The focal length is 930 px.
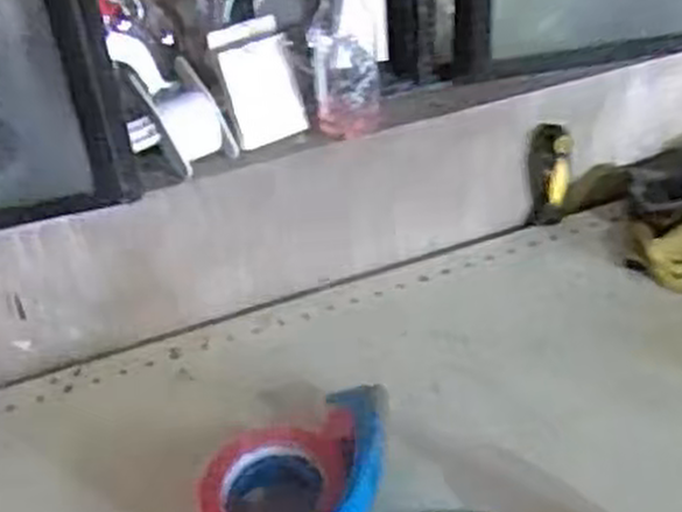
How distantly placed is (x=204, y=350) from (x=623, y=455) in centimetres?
38.5

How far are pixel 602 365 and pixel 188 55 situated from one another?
47.0cm

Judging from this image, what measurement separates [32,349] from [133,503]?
0.646ft

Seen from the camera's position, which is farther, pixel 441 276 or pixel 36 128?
pixel 441 276

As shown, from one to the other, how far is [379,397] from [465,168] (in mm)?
280

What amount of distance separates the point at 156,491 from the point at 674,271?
52.5cm

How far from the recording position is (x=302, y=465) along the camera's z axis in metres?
0.727

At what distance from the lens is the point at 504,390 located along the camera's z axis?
0.843 m

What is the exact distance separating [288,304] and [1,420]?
0.906 ft

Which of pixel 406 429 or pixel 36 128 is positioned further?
pixel 406 429

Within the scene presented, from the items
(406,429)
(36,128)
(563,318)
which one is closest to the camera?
(36,128)

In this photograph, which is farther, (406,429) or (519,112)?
(519,112)

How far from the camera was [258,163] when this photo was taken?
840 millimetres

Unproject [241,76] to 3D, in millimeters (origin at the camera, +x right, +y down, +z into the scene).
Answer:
(-87, -159, 821)

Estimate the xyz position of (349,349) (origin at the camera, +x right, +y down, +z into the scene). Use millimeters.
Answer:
(8, 85, 861)

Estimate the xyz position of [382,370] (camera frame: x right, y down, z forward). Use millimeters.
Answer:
(38, 103, 848)

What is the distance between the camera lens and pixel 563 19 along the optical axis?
852 millimetres

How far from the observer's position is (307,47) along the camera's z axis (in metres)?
0.838

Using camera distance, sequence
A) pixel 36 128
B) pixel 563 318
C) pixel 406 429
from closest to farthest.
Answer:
1. pixel 36 128
2. pixel 406 429
3. pixel 563 318

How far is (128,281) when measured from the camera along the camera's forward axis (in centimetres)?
86.0

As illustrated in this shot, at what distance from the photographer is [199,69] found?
822 mm

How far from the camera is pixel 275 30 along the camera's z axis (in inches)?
32.73

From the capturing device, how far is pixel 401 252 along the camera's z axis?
940 millimetres
